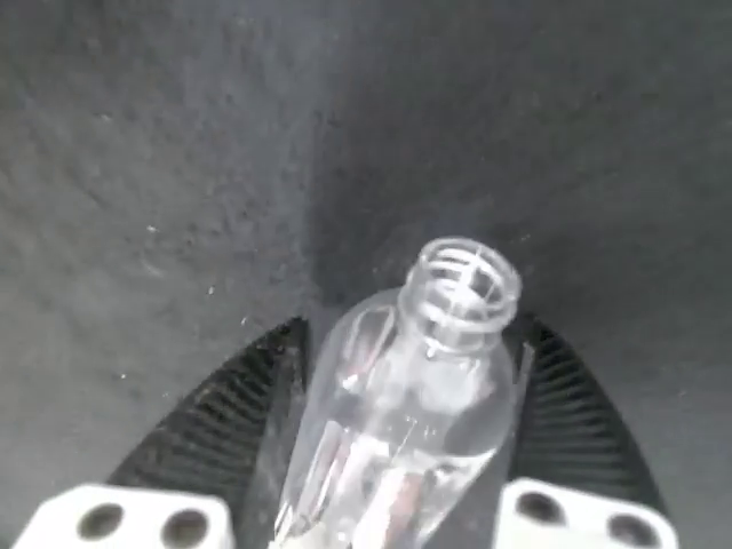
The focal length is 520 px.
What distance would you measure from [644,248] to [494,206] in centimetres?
3.1

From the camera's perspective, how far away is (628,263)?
10.6cm

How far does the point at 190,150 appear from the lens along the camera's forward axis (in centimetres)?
10.3

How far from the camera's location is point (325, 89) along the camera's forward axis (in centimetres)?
9.1

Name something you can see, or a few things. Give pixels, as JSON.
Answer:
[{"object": "clear open-necked bottle", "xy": [418, 400]}]

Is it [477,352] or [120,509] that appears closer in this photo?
[120,509]

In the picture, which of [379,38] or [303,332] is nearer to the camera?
[379,38]

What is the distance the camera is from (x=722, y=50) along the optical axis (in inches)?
3.14

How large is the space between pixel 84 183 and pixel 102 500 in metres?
0.066

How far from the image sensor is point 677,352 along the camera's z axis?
0.118m

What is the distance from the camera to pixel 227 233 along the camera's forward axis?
11.5cm

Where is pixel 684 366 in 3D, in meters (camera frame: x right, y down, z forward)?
(0.075, 0.022, 0.120)

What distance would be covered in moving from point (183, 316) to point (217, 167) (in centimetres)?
4.8

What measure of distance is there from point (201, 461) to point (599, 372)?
9.3cm

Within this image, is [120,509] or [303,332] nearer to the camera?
[120,509]

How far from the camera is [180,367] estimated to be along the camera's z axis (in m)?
0.149

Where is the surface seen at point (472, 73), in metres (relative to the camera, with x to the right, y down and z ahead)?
(0.019, -0.032, 0.087)

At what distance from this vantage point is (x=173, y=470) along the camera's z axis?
86mm
